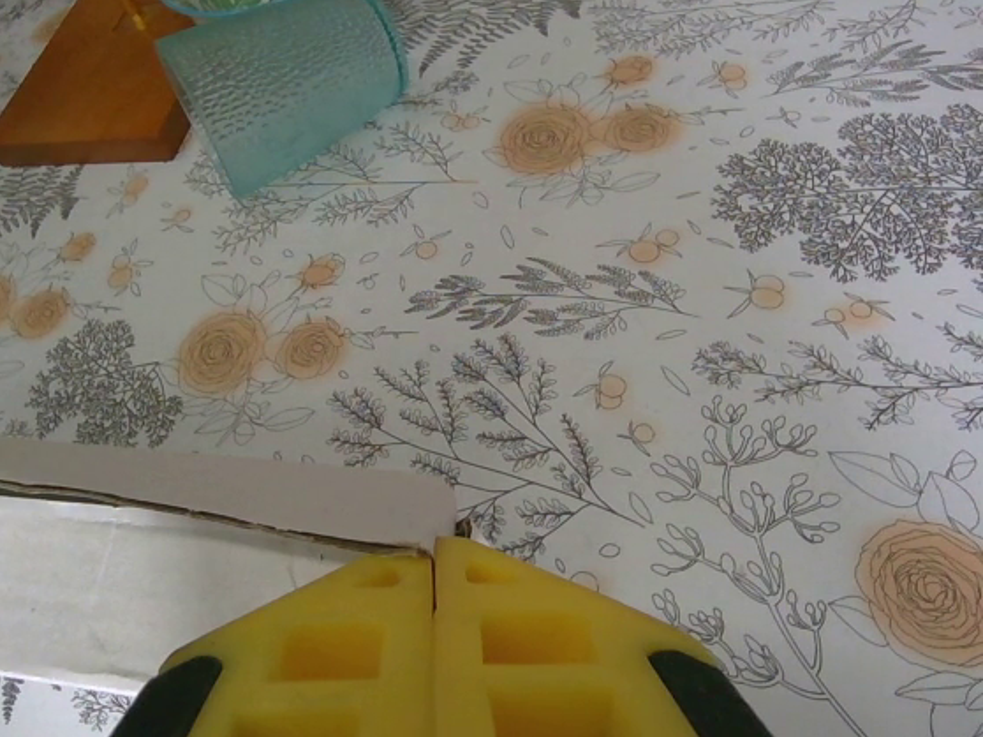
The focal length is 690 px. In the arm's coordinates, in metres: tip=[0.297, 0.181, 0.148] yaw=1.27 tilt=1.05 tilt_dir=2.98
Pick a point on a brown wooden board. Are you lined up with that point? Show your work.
Brown wooden board: at (96, 101)
Where the gripper would land if it went straight down: (539, 684)
Offset right in the image: about -0.213 m
Offset up in the image: about 0.295 m
Image right, in the arm's axes = (cos(yaw), sin(yaw)) = (cos(1.27), sin(1.27)) = (0.296, 0.955)
Image up, in the arm's axes = (-sin(yaw), cos(yaw)) = (-0.955, 0.296)
Move = offset right * image right + offset up * image up = -0.213 * (0.296, 0.955) + 0.295 * (-0.955, 0.296) = (-0.345, -0.116) m
Target = tip + move = (0.297, 0.181) + (-0.345, -0.116) = (-0.048, 0.065) m
Length of the move = sqrt((-0.345)^2 + (-0.116)^2) = 0.364 m
Lined up (within 0.02 m)? 0.364 >= 0.02, so no
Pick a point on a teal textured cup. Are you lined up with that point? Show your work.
Teal textured cup: at (275, 80)
Where the gripper would land if it went straight down: (539, 684)
Offset right in the image: about -0.080 m
Offset up in the image: about 0.223 m
Image right, in the arm's axes = (cos(yaw), sin(yaw)) = (cos(1.27), sin(1.27)) = (0.296, 0.955)
Image up, in the arm's axes = (-sin(yaw), cos(yaw)) = (-0.955, 0.296)
Move = offset right * image right + offset up * image up = -0.080 * (0.296, 0.955) + 0.223 * (-0.955, 0.296) = (-0.237, -0.010) m
Target = tip + move = (0.297, 0.181) + (-0.237, -0.010) = (0.060, 0.171) m
Length of the move = sqrt((-0.237)^2 + (-0.010)^2) = 0.237 m
Lined up (within 0.02 m)? 0.237 >= 0.02, so no
